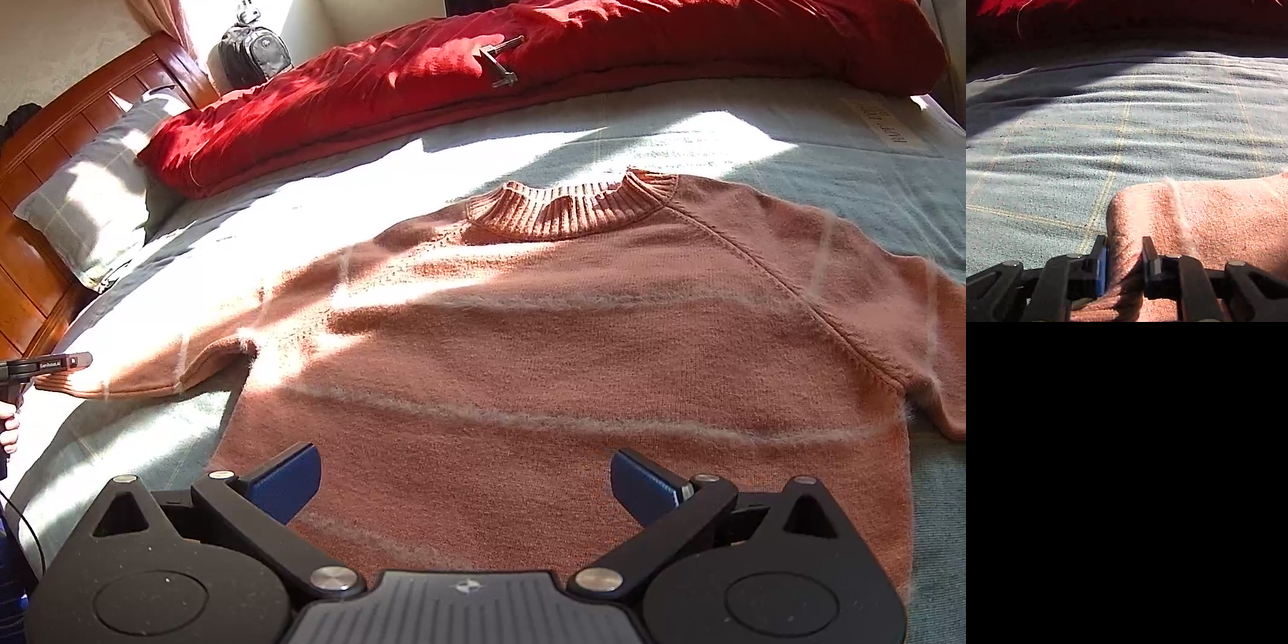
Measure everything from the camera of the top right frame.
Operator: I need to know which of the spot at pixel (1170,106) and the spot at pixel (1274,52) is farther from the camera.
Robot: spot at pixel (1274,52)
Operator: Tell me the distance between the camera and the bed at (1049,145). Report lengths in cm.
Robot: 36
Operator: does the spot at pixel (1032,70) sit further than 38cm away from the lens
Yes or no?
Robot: yes
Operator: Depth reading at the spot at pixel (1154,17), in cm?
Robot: 59
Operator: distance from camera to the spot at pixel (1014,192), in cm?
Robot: 31
